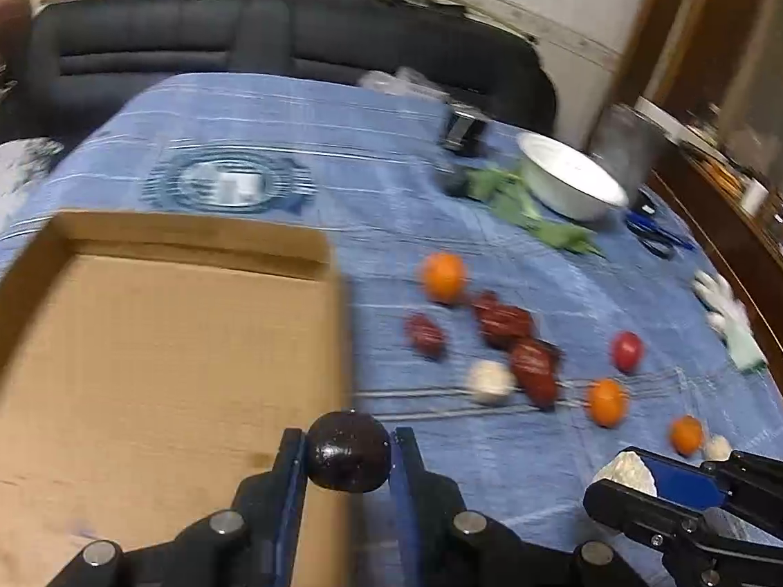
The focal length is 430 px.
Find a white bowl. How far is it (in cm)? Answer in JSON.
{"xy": [570, 187], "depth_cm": 38.5}
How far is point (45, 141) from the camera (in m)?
0.760
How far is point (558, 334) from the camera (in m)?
0.299
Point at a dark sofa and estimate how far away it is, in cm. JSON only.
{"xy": [283, 48], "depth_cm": 101.8}
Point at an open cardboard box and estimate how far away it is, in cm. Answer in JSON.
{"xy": [131, 408], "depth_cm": 19.5}
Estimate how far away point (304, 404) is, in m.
0.220
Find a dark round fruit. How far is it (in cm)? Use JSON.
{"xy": [351, 461], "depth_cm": 10.8}
